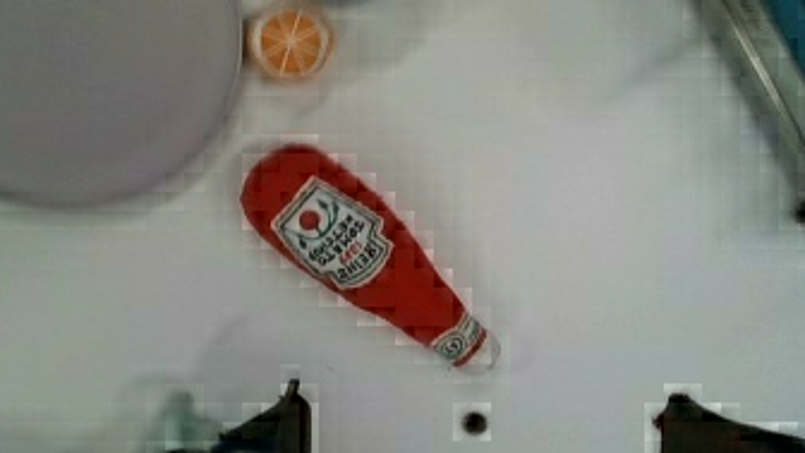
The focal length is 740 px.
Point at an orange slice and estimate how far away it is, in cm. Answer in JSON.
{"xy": [291, 39], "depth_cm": 43.2}
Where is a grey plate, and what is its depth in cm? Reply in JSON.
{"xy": [61, 97], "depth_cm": 42.8}
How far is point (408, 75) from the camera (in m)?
0.475
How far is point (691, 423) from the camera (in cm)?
15.2
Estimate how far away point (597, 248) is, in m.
0.501
